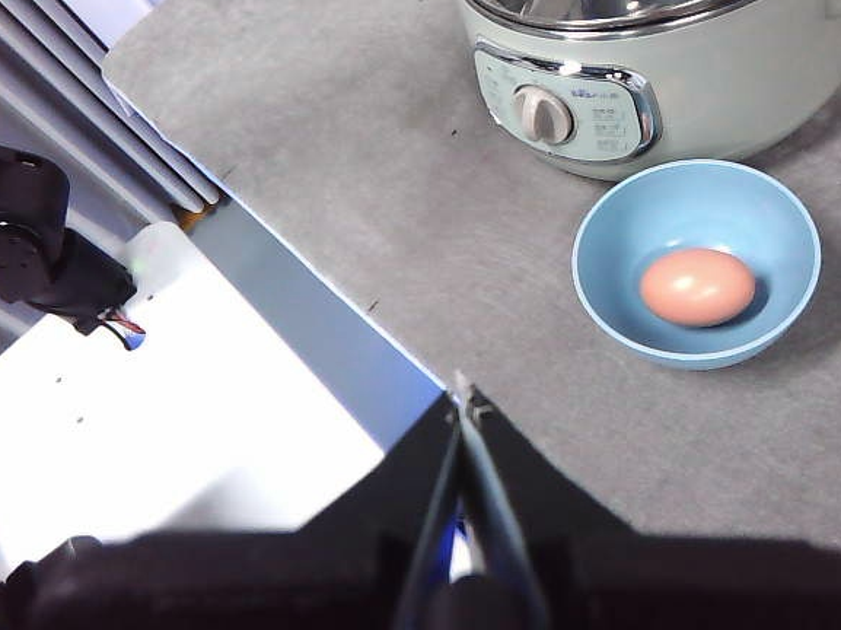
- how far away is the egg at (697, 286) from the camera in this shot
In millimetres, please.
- Maybe 348mm.
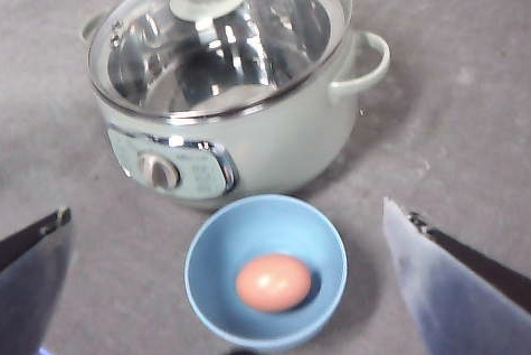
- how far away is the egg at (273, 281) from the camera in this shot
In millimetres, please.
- Maybe 379mm.
